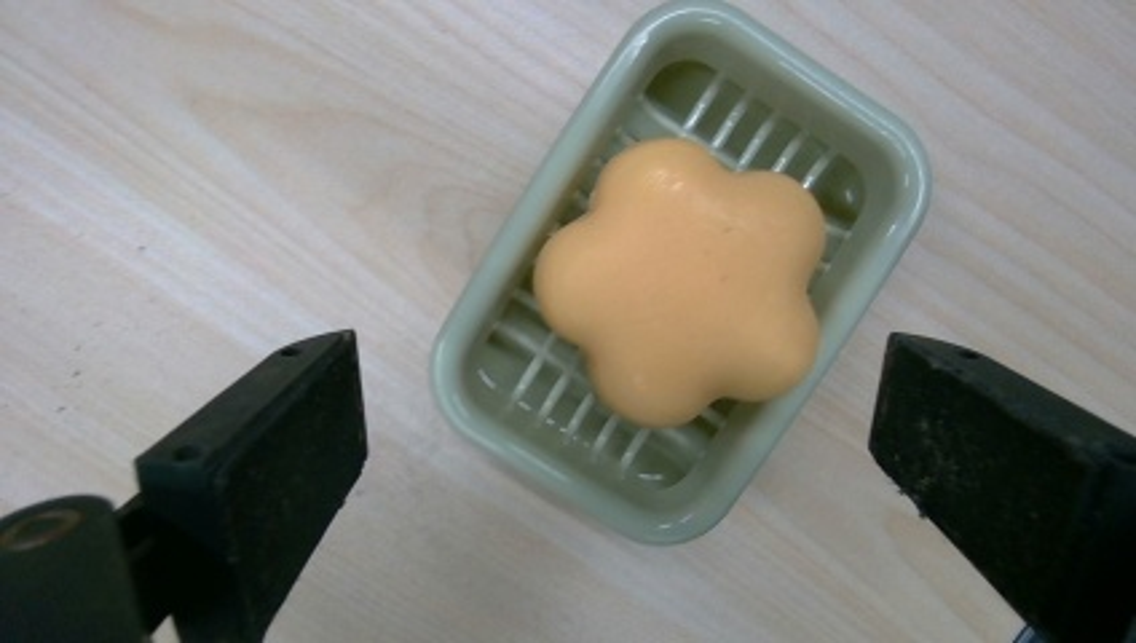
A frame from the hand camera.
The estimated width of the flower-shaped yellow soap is 2.3 inches.
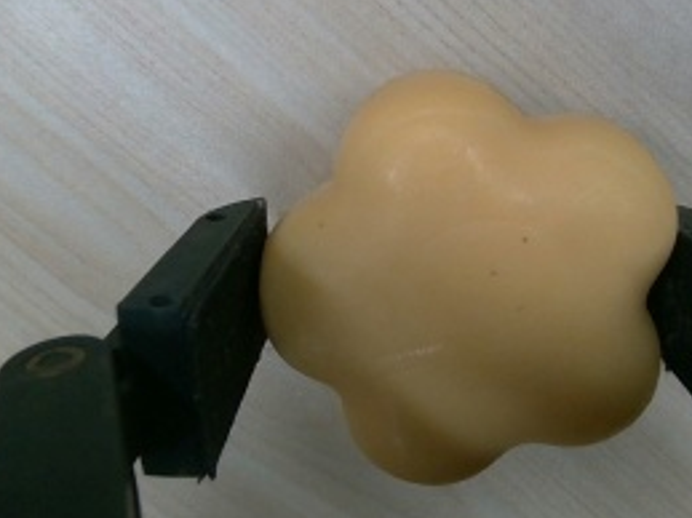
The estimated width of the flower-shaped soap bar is 2.1 inches.
